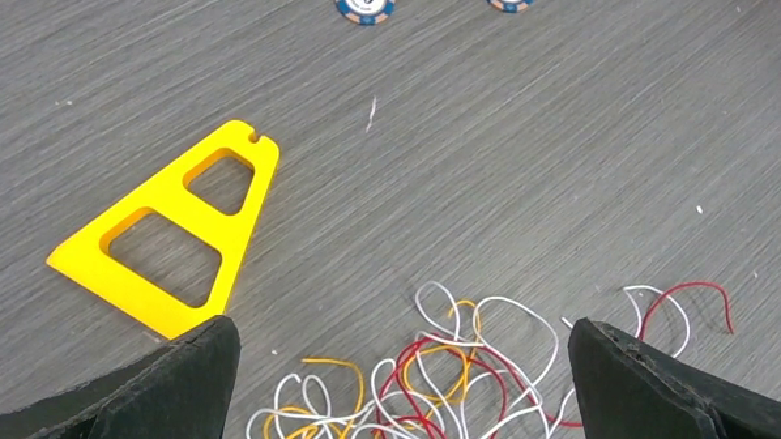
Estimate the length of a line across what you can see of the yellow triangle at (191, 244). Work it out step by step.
Physical span ~ 7.8 cm
Endpoints: (146, 182), (229, 296)
Apparent span = sqrt((229 - 146)**2 + (296 - 182)**2) = 141 px
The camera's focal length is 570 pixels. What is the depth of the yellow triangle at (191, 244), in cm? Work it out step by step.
Depth = focal length * physical span / apparent span = 570 * 7.8 / 141 = 31.5 cm
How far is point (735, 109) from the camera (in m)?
0.423
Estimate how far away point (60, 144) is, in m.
0.319
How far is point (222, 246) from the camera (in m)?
0.313
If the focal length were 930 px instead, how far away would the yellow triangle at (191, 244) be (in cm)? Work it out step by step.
Depth = focal length * physical span / apparent span = 930 * 7.8 / 141 = 51.4 cm
